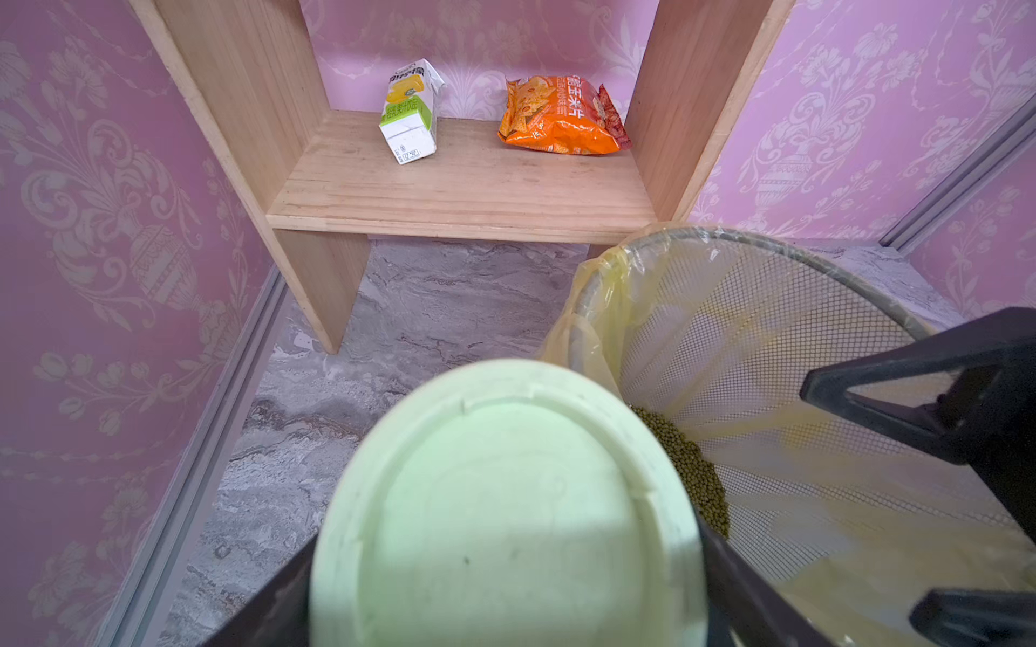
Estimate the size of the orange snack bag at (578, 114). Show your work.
Real size ≈ 13.8 cm
Opposite edges: (506, 112), (619, 116)
Size in pixels = √((619 - 506)² + (116 - 112)²) = 113 px
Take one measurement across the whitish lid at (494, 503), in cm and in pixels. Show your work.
Real size ≈ 7.4 cm
Opposite edges: (331, 503), (689, 503)
Size in pixels = 689 - 331 = 358 px
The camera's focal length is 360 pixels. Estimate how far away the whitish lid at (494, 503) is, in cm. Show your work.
Distance = focal length · real size / size in pixels = 360 · 7.4 / 358 = 7.4 cm
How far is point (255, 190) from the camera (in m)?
0.31
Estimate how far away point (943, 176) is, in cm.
65.5
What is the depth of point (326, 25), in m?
0.45
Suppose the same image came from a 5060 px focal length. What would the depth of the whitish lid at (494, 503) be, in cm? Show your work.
Distance = focal length · real size / size in pixels = 5060 · 7.4 / 358 = 104.6 cm
